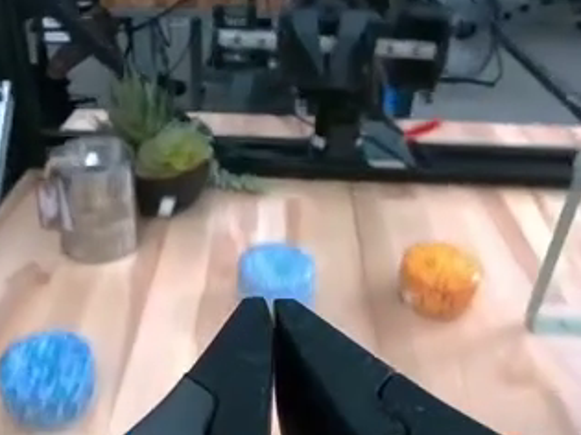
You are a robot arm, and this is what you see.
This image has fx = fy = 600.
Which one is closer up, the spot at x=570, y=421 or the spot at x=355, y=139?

The spot at x=570, y=421

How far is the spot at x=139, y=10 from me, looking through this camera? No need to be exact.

159 centimeters

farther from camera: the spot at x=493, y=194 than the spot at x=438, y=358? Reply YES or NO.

YES

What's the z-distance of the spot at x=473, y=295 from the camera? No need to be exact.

49 centimeters

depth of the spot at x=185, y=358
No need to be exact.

44 centimeters

